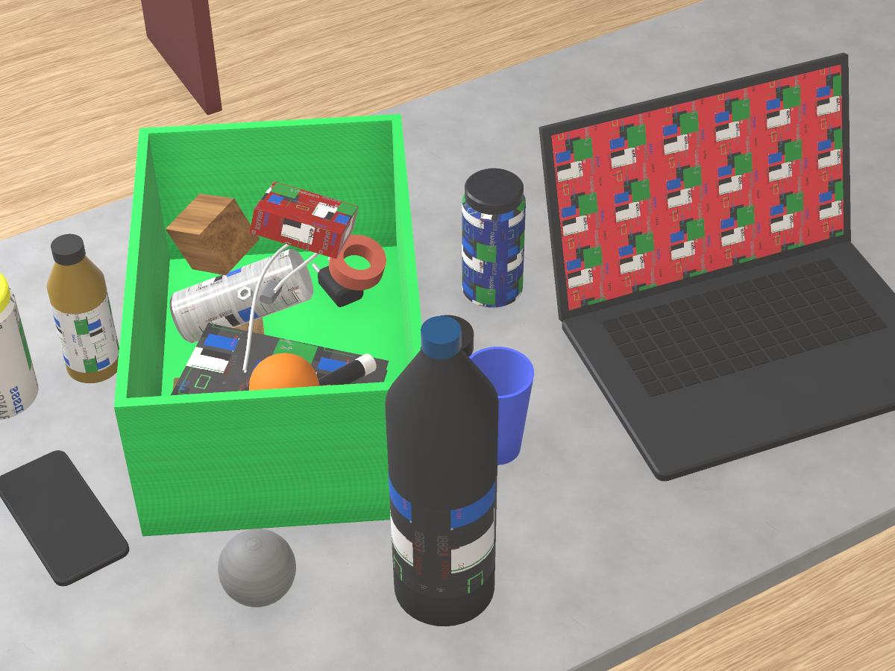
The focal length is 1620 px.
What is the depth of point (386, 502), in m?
1.45
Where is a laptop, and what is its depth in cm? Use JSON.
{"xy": [720, 266], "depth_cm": 167.5}
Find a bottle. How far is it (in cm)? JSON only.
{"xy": [82, 312], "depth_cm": 152.8}
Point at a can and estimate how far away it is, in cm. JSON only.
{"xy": [226, 302], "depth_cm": 156.9}
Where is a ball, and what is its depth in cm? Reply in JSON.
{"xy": [256, 567], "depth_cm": 135.6}
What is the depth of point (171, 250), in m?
1.71
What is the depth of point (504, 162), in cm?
183.8
